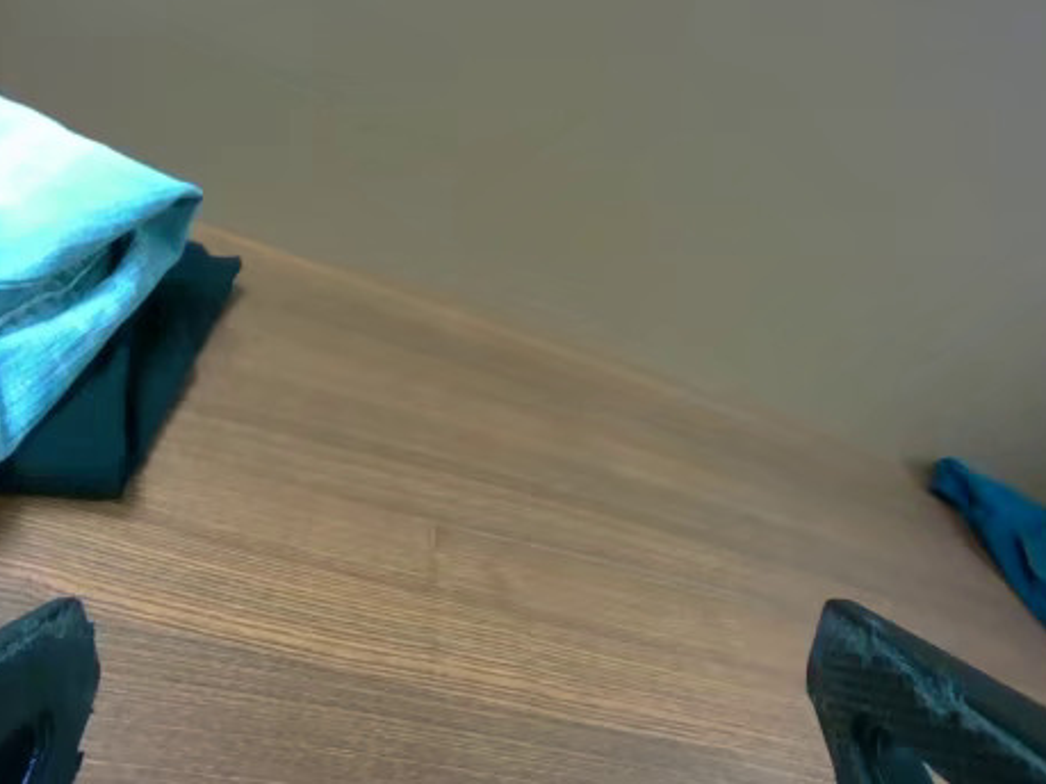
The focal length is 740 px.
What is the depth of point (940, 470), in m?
0.724
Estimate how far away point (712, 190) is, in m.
0.594
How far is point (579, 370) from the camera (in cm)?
63.4
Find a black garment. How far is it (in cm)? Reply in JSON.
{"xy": [76, 461], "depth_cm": 30.6}
